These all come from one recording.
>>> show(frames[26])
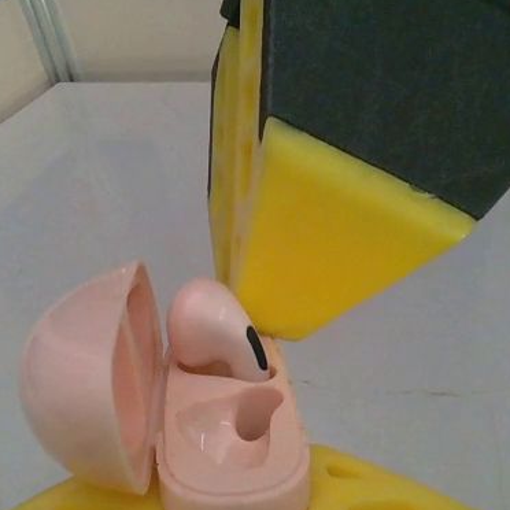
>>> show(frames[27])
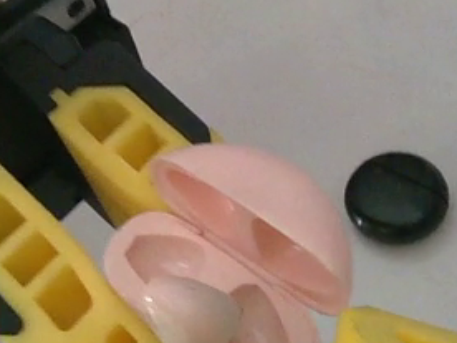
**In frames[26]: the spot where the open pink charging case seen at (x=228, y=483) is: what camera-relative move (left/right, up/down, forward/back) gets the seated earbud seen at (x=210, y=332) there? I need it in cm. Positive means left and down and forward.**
-0.3, +1.7, -1.7

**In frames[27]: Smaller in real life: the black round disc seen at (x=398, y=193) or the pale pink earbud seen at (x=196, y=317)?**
pale pink earbud

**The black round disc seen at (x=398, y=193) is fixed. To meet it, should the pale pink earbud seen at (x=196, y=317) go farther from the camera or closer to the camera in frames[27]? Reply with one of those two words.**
farther

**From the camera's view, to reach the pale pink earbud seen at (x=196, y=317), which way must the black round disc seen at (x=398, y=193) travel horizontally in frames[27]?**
left

